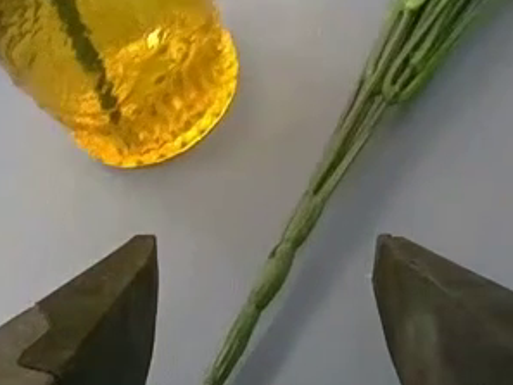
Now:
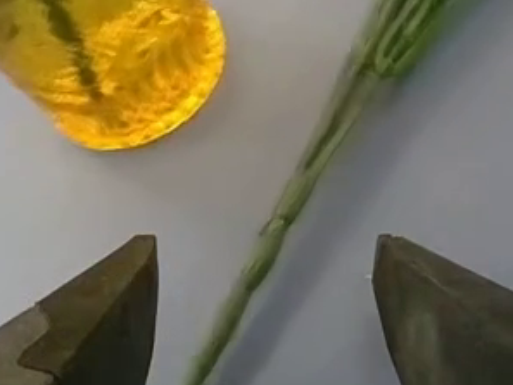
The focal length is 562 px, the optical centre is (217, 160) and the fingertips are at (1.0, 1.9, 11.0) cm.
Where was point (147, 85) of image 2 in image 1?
[164, 107]
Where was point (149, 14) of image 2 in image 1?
[167, 42]
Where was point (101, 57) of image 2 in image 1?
[121, 84]
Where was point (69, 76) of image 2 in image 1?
[90, 100]
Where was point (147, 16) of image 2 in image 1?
[165, 44]
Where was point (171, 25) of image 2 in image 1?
[187, 51]
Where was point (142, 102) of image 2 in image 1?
[159, 124]
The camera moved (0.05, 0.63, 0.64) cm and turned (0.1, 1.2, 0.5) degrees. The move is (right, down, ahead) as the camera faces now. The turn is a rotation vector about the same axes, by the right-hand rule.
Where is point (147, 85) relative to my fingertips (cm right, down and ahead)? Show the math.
In image 1: (164, 107)
Lens distortion: small
Corrected for the turn = (164, 107) rotated by (-0.1, -1.2, -0.5) degrees = (152, 108)
Shift in y = 108 - 85 = 23 px
Pixels from centre = 108 - 160 = -52 px
Depth = (focal length · move down - pixels from centre · move ahead) / shift = (562 · 0.63 - (-52) · 0.64) / 23 = (354.06 - (-33.28)) / 23 = 387.34 / 23 = 16.8 cm
Right of the camera = (x - centre x) · depth / focal length = (147 - 217) · 16.8 / 562 = -2.1 cm
Down from the camera = (y - centre y) · depth / focal length = (85 - 160) · 16.8 / 562 = -2.2 cm
Offset = (right, down, depth) - fingertips = (-2.1, -2.2, 16.8) - (1.0, 1.9, 11.0) = (-3.1, -4.1, 5.8) cm
Is that point where the fingertips would close? no
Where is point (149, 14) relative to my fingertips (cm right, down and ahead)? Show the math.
In image 1: (167, 42)
Lens distortion: small
Corrected for the turn = (167, 42) rotated by (-0.1, -1.2, -0.5) degrees = (154, 43)
Shift in y = 43 - 14 = 29 px
Pixels from centre = 43 - 160 = -117 px
Depth = (focal length · move down - pixels from centre · move ahead) / shift = (562 · 0.63 - (-117) · 0.64) / 29 = (354.06 - (-74.88)) / 29 = 428.94 / 29 = 14.8 cm
Right of the camera = (x - centre x) · depth / focal length = (149 - 217) · 14.8 / 562 = -1.8 cm
Down from the camera = (y - centre y) · depth / focal length = (14 - 160) · 14.8 / 562 = -3.8 cm
Offset = (right, down, depth) - fingertips = (-1.8, -3.8, 14.8) - (1.0, 1.9, 11.0) = (-2.8, -5.7, 3.8) cm
Is that point where the fingertips would close? no
